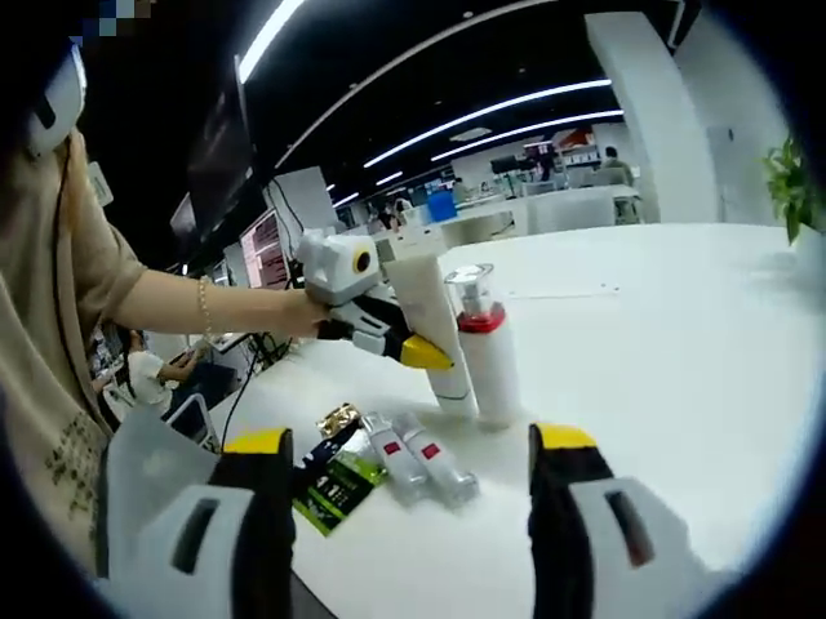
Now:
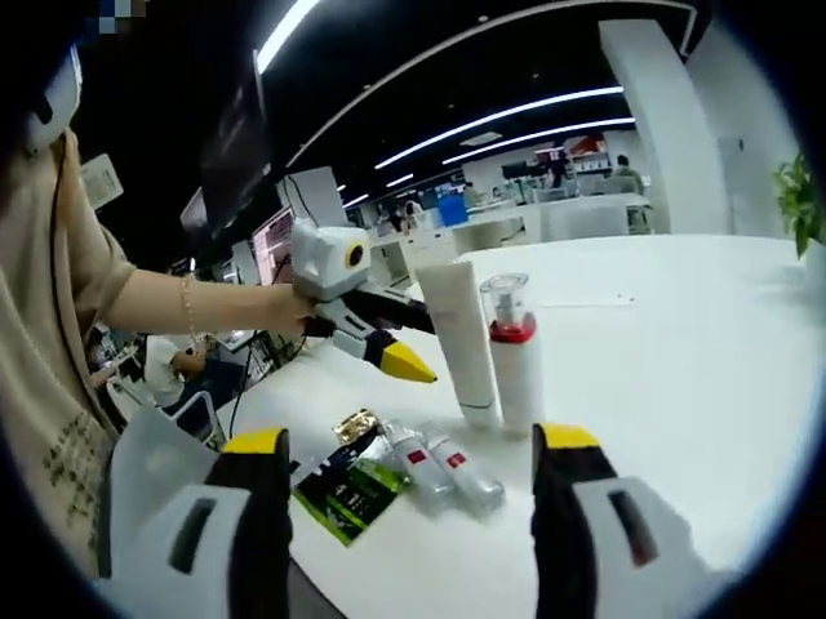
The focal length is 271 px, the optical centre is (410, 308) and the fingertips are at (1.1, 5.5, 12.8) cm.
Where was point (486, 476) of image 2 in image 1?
[459, 466]
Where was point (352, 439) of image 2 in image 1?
[334, 432]
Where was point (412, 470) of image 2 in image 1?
[387, 461]
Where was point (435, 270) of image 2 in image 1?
[402, 263]
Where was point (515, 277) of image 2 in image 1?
[480, 267]
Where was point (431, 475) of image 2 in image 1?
[406, 465]
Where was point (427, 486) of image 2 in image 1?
[402, 476]
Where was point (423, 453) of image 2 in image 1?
[398, 444]
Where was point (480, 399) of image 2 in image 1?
[455, 390]
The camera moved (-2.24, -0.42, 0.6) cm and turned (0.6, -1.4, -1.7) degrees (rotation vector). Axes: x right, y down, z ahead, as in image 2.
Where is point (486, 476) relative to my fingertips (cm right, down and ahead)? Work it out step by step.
Match in image 1: (459, 466)
Lens distortion: too large to triangulate
Estimated depth ~ 18.8 cm
Right of the camera ~ 6.3 cm
Down from the camera ~ 14.0 cm
From the fingertips = (right, down, depth) - fingertips = (6.3, 14.0, 18.8) - (1.1, 5.5, 12.8) = (5.2, 8.5, 6.0) cm
Between the fingers? no
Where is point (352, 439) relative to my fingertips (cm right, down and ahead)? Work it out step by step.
Match in image 1: (334, 432)
Lens distortion: too large to triangulate
Estimated depth ~ 31.2 cm
Right of the camera ~ -7.3 cm
Down from the camera ~ 16.7 cm
From the fingertips = (right, down, depth) - fingertips = (-7.3, 16.7, 31.2) - (1.1, 5.5, 12.8) = (-8.4, 11.2, 18.4) cm
Between the fingers? no
